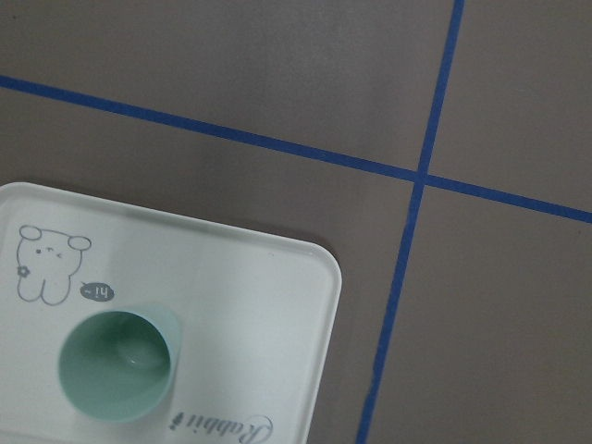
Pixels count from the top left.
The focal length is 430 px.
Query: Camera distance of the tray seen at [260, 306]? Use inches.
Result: 14.8
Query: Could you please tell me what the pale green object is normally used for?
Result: Holding drinks
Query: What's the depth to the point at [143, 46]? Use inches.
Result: 14.7
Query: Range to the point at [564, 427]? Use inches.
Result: 15.7
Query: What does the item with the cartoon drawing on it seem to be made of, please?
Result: It seems to be made of smooth, hard plastic.
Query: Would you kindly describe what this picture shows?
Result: A pale green cup sits on a white tray with a cartoon animal and lettering, on a greyish-brown surface crossed by blue lines.
